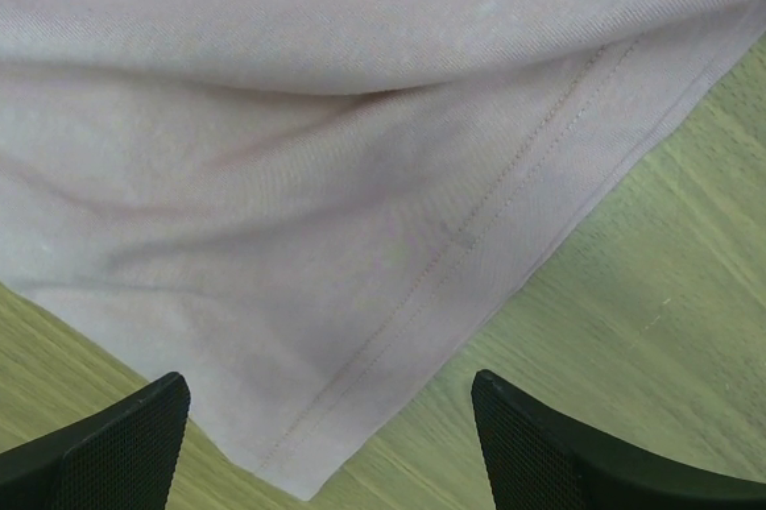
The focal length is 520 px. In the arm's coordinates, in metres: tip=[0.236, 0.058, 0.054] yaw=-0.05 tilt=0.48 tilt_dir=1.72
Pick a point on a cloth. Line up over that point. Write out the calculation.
Cloth: pixel (278, 195)
Spot straight below the gripper: (343, 321)
Error right in the image ≈ -0.020 m
Error up in the image ≈ 0.046 m
Image right, in the arm's axes = (cos(yaw), sin(yaw)) = (cos(-0.05), sin(-0.05)) = (0.999, -0.050)
Image up, in the arm's axes = (-sin(yaw), cos(yaw)) = (0.050, 0.999)
Move = error right × image right + error up × image up = -0.020 × (0.999, -0.050) + 0.046 × (0.050, 0.999) = (-0.018, 0.047) m
Goal = tip + move = (0.236, 0.058) + (-0.018, 0.047) = (0.218, 0.105) m
Length of the move = √((-0.018)² + 0.047²) = 0.050 m
Already lined up (within 0.02 m)? 0.050 ≥ 0.02, so no
